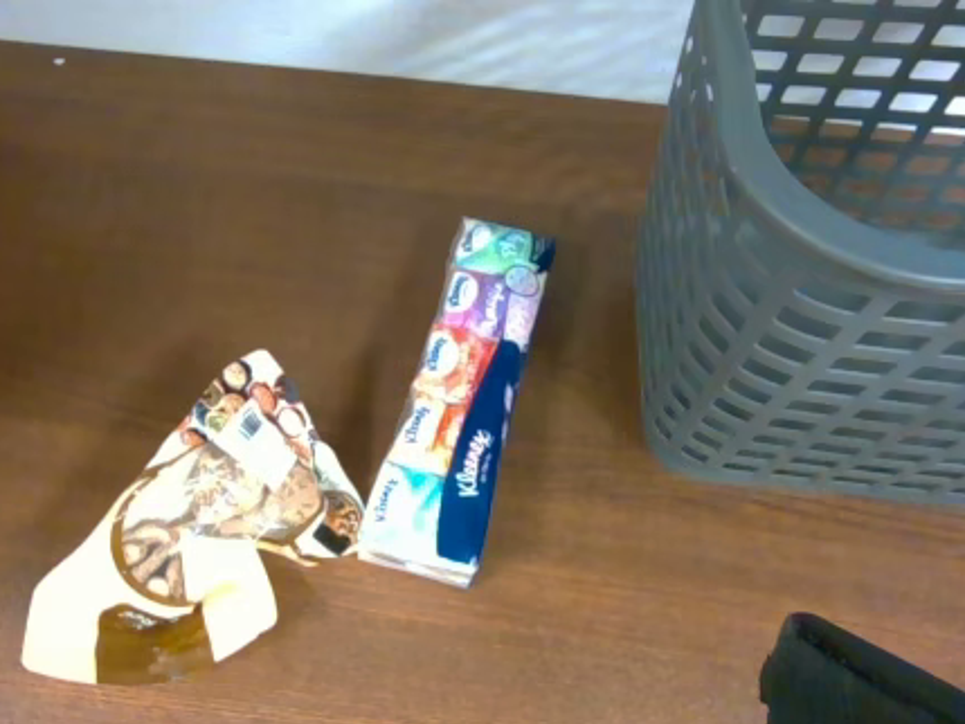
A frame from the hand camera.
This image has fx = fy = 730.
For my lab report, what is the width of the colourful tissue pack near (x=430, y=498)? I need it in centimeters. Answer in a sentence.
The physical width of the colourful tissue pack near (x=430, y=498) comes out to 6.4cm.
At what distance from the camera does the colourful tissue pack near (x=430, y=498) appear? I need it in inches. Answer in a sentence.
Measured from the camera, the colourful tissue pack near (x=430, y=498) is 17.3in away.
